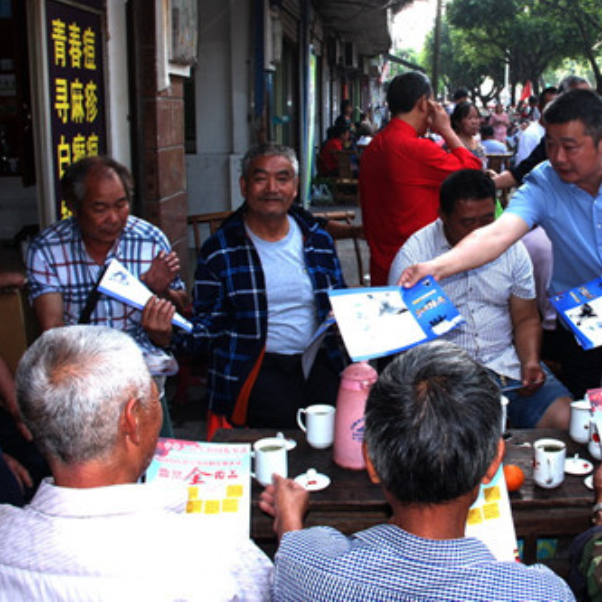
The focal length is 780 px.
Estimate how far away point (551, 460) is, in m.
2.16
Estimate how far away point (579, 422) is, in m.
2.42
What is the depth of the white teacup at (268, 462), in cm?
215.4
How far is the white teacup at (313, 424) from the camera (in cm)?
235.2
